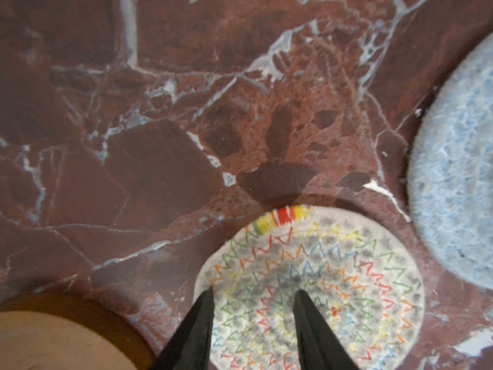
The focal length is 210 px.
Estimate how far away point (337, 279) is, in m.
0.09
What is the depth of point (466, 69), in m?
0.07
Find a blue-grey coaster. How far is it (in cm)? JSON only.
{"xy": [480, 172], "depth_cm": 8.0}
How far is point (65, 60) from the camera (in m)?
0.08
